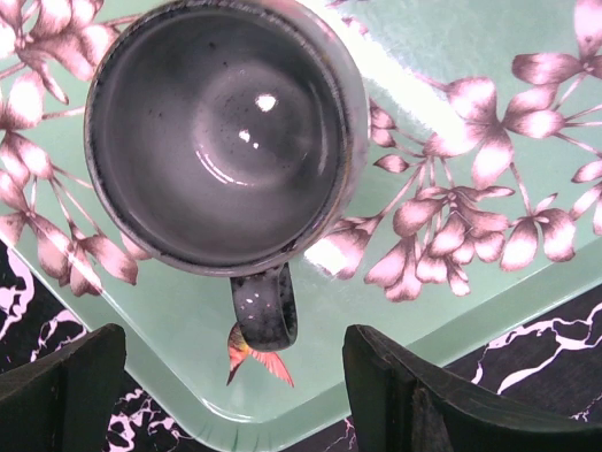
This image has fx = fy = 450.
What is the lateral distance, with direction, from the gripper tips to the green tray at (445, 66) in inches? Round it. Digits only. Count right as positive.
4

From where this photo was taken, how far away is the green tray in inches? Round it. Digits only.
8

